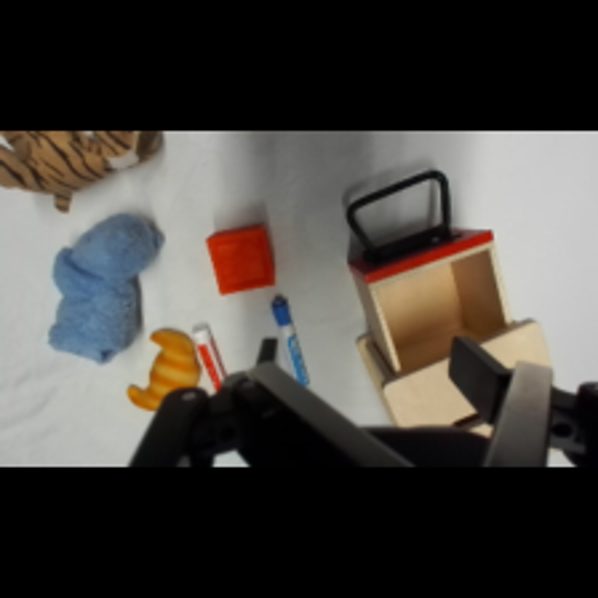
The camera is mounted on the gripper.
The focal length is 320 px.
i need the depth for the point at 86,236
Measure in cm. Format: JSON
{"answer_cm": 30.5}
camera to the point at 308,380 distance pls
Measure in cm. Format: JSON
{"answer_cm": 41.4}
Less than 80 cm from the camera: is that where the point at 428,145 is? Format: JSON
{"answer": true}
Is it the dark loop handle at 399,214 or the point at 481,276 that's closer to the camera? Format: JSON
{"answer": "point at 481,276"}
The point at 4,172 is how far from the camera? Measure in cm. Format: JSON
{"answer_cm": 27.8}
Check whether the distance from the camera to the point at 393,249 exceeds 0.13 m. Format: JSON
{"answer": true}
